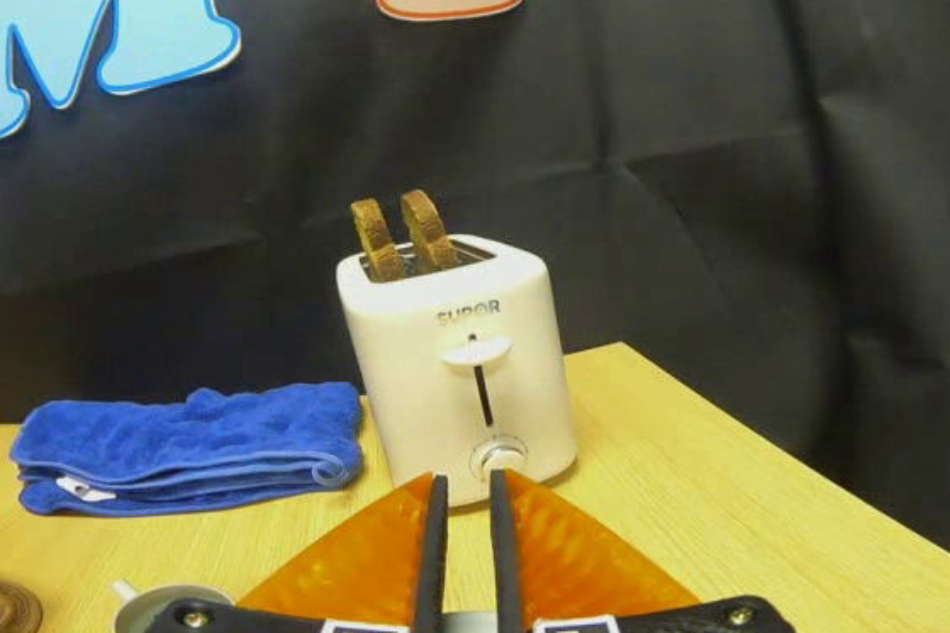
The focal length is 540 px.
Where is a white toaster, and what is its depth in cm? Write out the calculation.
Pixel: (448, 328)
Endpoints: (365, 389), (560, 346)
Span in the image = √((560 - 365)² + (389 - 346)²) = 200 px
Actual span ≈ 11.5 cm
Distance = focal length × actual span / span in the image = 540 × 11.5 / 200 = 31.1 cm
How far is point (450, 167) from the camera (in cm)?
51.2
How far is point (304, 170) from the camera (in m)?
0.47
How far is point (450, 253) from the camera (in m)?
0.36
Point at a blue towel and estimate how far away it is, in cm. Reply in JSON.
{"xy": [223, 450], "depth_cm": 35.3}
